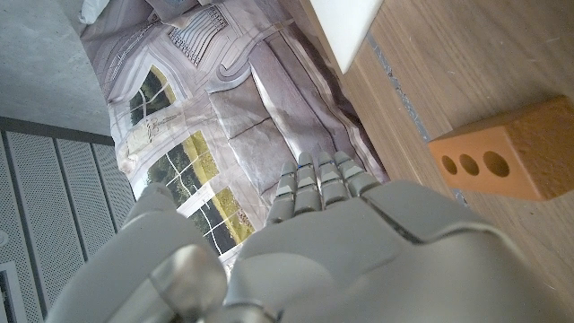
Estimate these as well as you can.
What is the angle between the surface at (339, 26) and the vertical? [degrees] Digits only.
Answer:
86
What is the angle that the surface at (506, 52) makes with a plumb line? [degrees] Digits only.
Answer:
90
